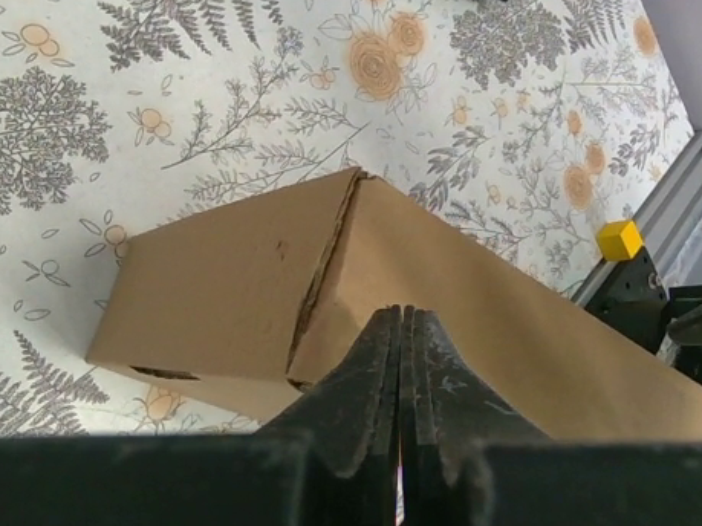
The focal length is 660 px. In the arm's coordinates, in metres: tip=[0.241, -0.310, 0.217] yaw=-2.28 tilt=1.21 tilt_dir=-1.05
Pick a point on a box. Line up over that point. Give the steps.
Box: at (256, 283)
Where the gripper would land: (117, 348)
Offset right in the picture: about -0.008 m, ignoring height (the point only appears right of the landing spot because of the viewpoint)
Offset up in the picture: about 0.014 m
Picture right, in the arm's axes = (cos(yaw), sin(yaw)) = (cos(-2.28), sin(-2.28)) = (-0.651, -0.759)
Picture up, in the arm's axes = (-sin(yaw), cos(yaw)) = (0.759, -0.651)
Move = offset right * picture right + offset up * picture up = -0.008 * (-0.651, -0.759) + 0.014 * (0.759, -0.651) = (0.016, -0.003) m
Target = tip + move = (0.241, -0.310) + (0.016, -0.003) = (0.257, -0.313) m
Length of the move = sqrt(0.016^2 + (-0.003)^2) = 0.016 m
Lined up already (within 0.02 m)? 0.016 < 0.02, so yes
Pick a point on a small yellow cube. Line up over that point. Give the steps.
Small yellow cube: at (620, 242)
Where the gripper would land: (117, 348)
Offset right in the picture: about 0.386 m
Offset up in the picture: about 0.100 m
Picture right, in the arm's axes = (cos(yaw), sin(yaw)) = (cos(-2.28), sin(-2.28)) = (-0.651, -0.759)
Picture up, in the arm's axes = (-sin(yaw), cos(yaw)) = (0.759, -0.651)
Move = offset right * picture right + offset up * picture up = 0.386 * (-0.651, -0.759) + 0.100 * (0.759, -0.651) = (-0.175, -0.358) m
Target = tip + move = (0.241, -0.310) + (-0.175, -0.358) = (0.066, -0.668) m
Length of the move = sqrt((-0.175)^2 + (-0.358)^2) = 0.398 m
Lined up already (within 0.02 m)? 0.398 >= 0.02, so no
